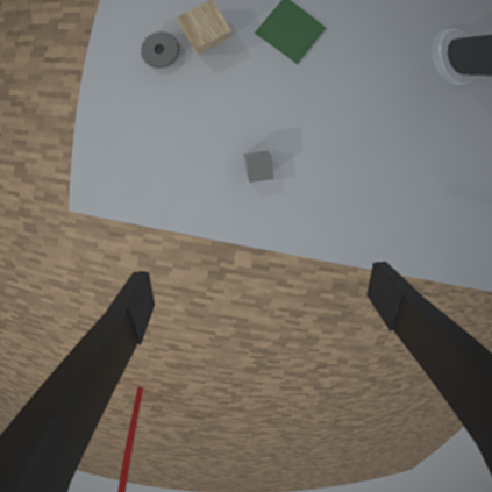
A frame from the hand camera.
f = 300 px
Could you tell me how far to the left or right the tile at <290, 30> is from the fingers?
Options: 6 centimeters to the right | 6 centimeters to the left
6 centimeters to the right

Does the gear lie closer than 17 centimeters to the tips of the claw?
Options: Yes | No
No

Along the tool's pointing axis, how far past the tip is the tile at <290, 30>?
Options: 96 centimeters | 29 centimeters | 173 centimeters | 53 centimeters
29 centimeters

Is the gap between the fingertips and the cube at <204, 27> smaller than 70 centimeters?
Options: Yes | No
Yes

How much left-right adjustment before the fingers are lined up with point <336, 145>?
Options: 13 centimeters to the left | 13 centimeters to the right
13 centimeters to the right

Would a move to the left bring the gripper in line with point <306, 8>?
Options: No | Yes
No

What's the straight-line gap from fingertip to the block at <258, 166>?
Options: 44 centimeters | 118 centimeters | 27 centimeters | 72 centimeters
27 centimeters

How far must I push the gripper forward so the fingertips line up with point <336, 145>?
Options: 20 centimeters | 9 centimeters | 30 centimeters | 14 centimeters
30 centimeters

